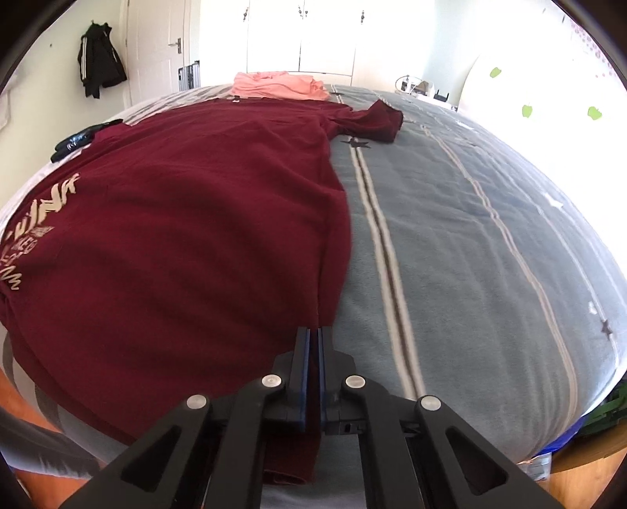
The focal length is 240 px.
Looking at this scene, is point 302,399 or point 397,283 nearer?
point 302,399

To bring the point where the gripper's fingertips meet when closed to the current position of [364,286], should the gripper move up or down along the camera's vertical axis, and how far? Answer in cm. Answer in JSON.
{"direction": "up", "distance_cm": 2.7}

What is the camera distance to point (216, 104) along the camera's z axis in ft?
1.519

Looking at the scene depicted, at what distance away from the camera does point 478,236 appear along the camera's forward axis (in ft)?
0.684

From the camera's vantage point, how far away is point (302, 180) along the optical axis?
0.673 ft

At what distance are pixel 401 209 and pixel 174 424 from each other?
23.4cm

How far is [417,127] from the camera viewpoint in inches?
17.63

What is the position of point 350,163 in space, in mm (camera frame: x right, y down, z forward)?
(45, -136, 278)

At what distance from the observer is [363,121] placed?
34.1 cm

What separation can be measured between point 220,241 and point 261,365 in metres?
0.087

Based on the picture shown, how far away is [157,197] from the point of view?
0.180 metres

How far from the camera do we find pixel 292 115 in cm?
37.6

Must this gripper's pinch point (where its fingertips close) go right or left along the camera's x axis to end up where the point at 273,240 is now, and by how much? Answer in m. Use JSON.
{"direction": "left", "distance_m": 0.027}

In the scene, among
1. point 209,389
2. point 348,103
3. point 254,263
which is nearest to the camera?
point 209,389

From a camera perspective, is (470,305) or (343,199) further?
(343,199)

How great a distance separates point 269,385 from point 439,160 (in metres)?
0.390

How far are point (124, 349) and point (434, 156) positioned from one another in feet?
1.465

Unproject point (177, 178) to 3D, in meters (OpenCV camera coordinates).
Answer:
(-0.129, -0.088, 0.190)

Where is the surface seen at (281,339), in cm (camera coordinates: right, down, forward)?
(-1.7, 3.5, 12.4)

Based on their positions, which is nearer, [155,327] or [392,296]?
[155,327]

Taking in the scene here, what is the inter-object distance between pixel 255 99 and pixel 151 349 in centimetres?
64.6

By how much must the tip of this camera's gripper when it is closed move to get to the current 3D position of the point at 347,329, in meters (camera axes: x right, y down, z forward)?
(0.018, -0.003, 0.009)

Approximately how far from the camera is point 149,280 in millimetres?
130

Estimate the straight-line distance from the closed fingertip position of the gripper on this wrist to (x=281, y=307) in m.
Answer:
0.026

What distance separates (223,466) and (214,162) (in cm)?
27.0

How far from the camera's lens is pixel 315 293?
5.35 inches

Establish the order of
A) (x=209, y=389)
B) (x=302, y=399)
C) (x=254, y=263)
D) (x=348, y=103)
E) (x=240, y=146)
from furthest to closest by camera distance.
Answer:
(x=348, y=103) > (x=240, y=146) > (x=254, y=263) > (x=209, y=389) > (x=302, y=399)
